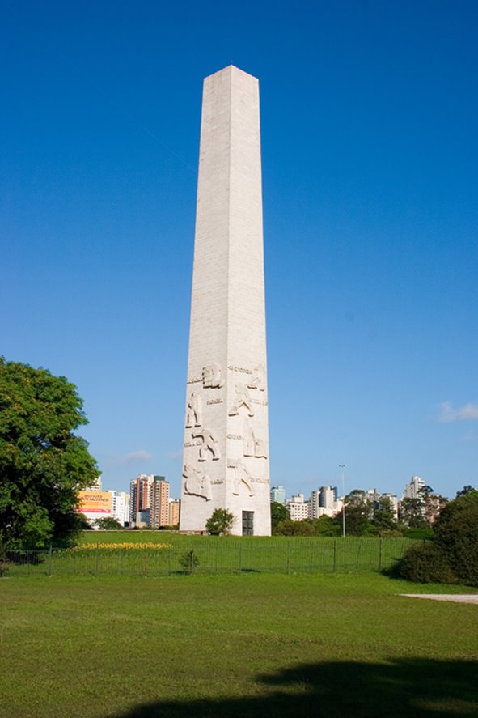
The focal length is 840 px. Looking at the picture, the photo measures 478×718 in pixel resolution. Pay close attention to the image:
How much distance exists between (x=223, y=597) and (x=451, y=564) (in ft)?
32.8

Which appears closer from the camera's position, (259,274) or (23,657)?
(23,657)

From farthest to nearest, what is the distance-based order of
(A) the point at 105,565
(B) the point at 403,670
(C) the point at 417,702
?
(A) the point at 105,565
(B) the point at 403,670
(C) the point at 417,702

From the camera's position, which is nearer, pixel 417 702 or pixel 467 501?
pixel 417 702

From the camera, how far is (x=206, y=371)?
2003 inches

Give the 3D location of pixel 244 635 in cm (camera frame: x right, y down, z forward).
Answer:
(10, 486, 1467)

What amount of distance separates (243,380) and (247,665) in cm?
3909

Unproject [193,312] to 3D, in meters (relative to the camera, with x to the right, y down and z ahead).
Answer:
(-2.85, -2.90, 52.59)

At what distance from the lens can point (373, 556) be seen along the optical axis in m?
37.1

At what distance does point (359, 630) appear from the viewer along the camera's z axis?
15883 millimetres

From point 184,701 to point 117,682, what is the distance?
143 centimetres

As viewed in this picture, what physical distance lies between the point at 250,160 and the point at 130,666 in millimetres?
46028

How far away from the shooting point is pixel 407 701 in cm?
962

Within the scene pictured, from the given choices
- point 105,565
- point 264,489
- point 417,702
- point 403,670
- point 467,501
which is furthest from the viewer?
point 264,489

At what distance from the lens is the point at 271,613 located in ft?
61.2

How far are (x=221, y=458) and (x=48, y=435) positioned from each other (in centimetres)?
1638

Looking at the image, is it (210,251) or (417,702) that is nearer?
(417,702)

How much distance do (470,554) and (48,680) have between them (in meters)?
20.9

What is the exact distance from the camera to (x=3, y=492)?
32.7 meters

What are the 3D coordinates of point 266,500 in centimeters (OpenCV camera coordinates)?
(168, 867, 5119)

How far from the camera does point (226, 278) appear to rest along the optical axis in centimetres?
5084

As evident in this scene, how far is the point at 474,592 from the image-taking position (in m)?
26.9

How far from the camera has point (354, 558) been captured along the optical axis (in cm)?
3688
